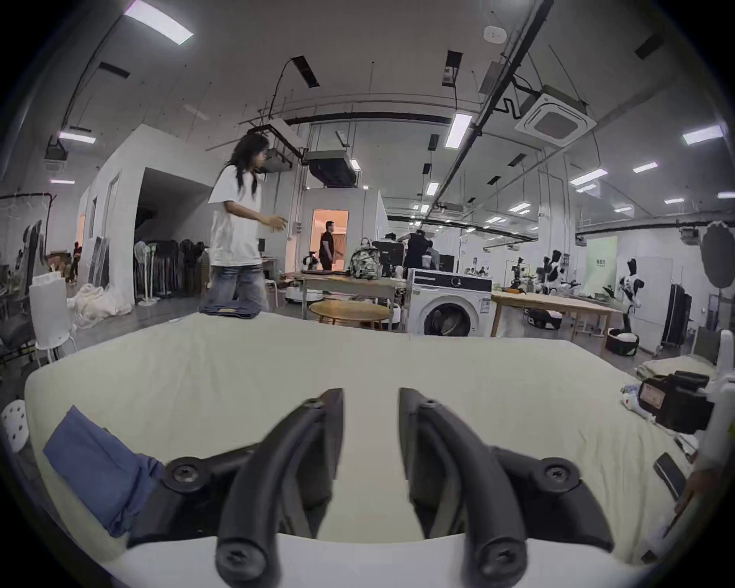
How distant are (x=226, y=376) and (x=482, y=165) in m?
9.531

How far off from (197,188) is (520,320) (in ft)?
25.599

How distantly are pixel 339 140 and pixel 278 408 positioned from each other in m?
8.277

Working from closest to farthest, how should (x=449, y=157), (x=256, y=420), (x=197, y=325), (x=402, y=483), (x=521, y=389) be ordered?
(x=402, y=483) < (x=256, y=420) < (x=521, y=389) < (x=197, y=325) < (x=449, y=157)

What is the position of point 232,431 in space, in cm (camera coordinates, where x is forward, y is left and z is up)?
(28.6, 23.9, -24.1)

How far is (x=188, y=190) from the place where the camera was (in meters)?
3.458

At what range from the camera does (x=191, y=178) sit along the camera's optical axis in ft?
9.803

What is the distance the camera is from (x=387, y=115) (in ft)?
10.220

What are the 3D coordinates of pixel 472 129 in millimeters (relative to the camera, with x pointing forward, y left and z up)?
(3110, -2025, 3210)

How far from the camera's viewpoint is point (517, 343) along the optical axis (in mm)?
882

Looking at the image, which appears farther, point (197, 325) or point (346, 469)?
point (197, 325)

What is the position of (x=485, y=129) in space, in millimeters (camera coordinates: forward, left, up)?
(4557, -3437, 4845)

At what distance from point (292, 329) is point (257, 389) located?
45.6cm

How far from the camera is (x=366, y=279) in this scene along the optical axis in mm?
1667

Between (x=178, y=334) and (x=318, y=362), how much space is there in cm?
52.9

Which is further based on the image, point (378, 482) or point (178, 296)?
point (178, 296)

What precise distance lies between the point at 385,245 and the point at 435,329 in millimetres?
2722

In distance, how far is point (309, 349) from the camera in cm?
69.8

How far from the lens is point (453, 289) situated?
1406 millimetres

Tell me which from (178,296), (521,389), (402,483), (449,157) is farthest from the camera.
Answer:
(449,157)

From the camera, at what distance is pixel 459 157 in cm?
437.7

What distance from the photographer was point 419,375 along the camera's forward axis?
0.592 meters

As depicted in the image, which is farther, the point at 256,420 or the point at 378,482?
the point at 256,420
